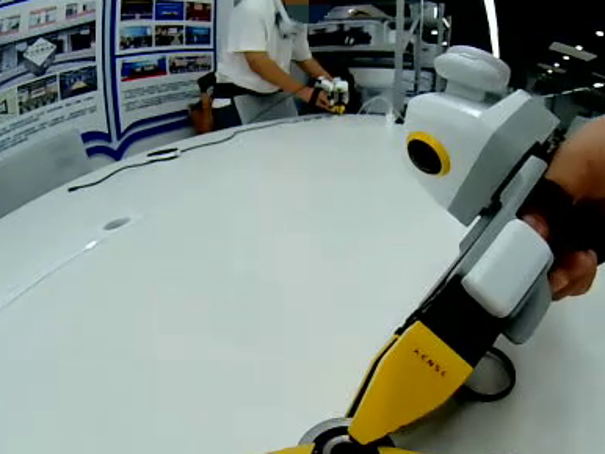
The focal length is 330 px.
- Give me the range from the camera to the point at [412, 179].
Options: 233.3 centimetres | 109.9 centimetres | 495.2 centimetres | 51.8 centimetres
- 51.8 centimetres
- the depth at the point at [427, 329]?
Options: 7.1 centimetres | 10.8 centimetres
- 10.8 centimetres
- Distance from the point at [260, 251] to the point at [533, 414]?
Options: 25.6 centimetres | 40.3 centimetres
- 25.6 centimetres
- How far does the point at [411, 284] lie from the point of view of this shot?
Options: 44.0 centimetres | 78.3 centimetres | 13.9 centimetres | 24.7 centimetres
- 24.7 centimetres
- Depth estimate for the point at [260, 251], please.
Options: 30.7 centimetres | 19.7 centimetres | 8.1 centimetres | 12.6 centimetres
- 30.7 centimetres
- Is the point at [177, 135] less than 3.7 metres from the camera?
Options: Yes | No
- Yes
